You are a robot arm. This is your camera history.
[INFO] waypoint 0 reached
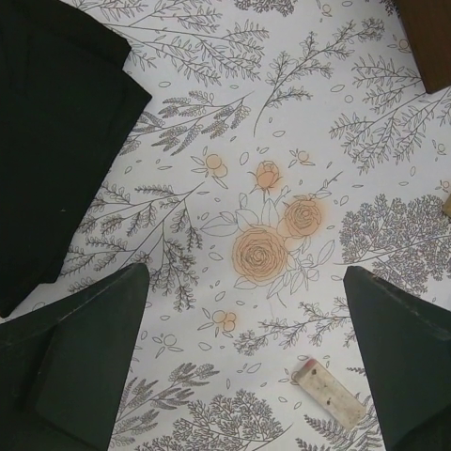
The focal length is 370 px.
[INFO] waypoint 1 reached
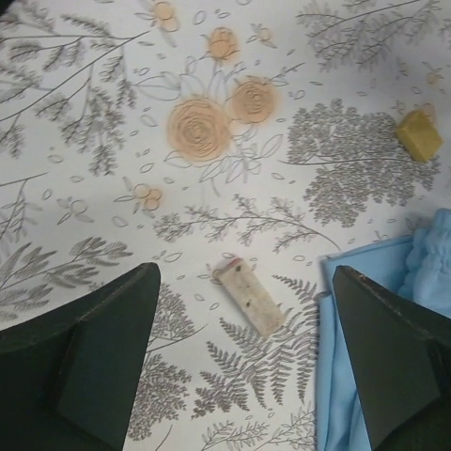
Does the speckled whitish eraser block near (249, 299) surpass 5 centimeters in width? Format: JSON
{"result": false}
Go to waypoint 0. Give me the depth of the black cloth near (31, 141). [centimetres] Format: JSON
{"result_cm": 22.1}
